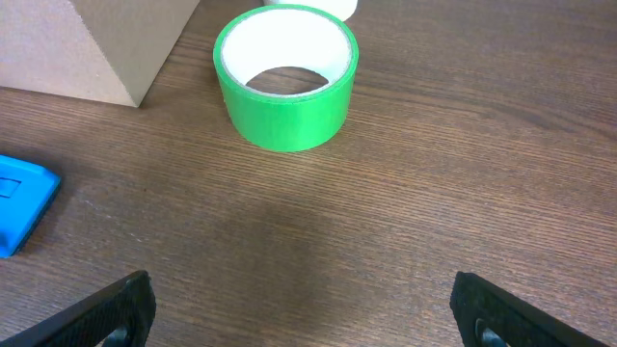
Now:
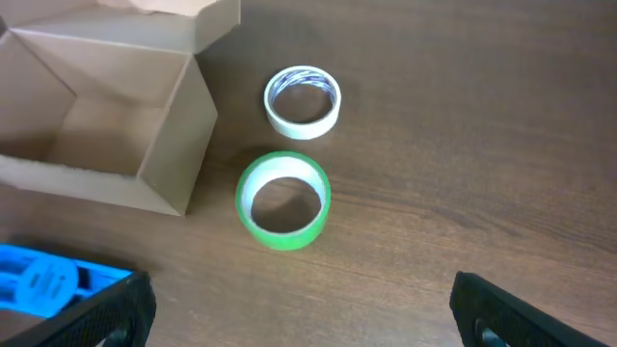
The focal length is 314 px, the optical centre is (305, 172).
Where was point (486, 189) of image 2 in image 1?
[564, 86]
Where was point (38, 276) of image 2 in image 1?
out of view
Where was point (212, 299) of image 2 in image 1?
[170, 215]
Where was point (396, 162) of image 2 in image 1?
[438, 54]
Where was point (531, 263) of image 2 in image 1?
out of view
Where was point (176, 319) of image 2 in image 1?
[109, 244]
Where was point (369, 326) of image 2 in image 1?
[421, 256]
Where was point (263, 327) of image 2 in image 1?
[250, 256]
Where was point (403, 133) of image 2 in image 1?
[443, 25]
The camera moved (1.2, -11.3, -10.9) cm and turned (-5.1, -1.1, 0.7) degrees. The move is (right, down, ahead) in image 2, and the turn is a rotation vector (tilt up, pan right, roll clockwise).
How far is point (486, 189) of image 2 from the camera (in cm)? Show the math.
Match in image 1: (564, 86)
Lens distortion: small
Without the rotation = (564, 86) rotated by (5.1, 1.1, -0.7) degrees = (581, 50)
Parallax in y = 50 − 189 = -139 px
Pixels from centre = 50 − 172 = -122 px
Depth = (focal length × move down − pixels from centre × move ahead) / parallax = (314 × (-11.3) − (-122) × (-10.9)) / (-139) = (-3548.2 − 1329.8) / (-139) = -4878 / (-139) = 35.1 cm
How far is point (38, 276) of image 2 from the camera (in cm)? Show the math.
Match in image 1: out of view, so can't triangulate
Depth ≈ 28.6 cm
